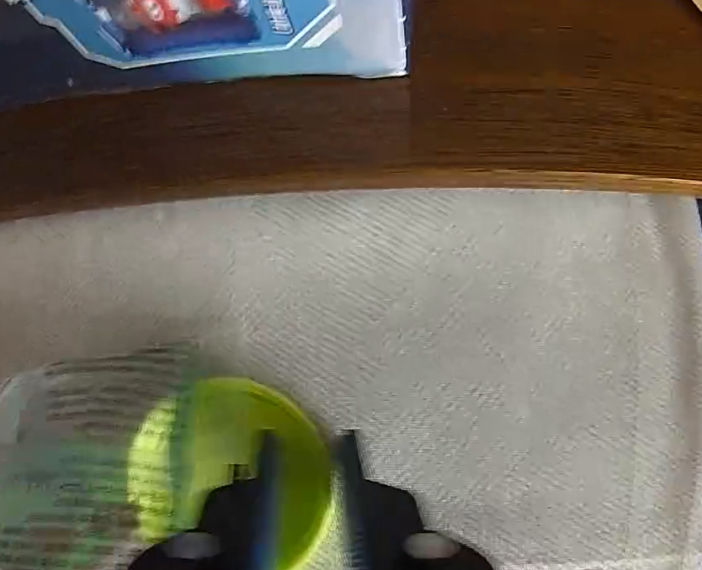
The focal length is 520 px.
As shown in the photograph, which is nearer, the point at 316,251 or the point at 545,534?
the point at 545,534

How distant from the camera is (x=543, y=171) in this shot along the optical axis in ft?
0.409

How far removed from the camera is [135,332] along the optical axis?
142mm

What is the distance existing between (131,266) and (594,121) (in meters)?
0.141

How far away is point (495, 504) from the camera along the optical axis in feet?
0.395

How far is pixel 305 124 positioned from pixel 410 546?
107 millimetres

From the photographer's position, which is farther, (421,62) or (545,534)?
(421,62)

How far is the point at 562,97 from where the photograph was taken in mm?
129

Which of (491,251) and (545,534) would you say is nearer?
(545,534)

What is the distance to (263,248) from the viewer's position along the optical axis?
0.472 ft

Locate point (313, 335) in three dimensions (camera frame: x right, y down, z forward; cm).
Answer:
(-1.0, 1.3, 13.7)

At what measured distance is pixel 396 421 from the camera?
13.0cm

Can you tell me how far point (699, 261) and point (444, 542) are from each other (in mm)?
113

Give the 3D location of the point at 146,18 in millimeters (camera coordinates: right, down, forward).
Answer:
(-44, -60, 98)

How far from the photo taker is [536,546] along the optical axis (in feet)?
0.379

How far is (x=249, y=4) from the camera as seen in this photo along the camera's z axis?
0.312 ft

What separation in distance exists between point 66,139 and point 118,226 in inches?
1.39

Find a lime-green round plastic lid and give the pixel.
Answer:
[290, 493]
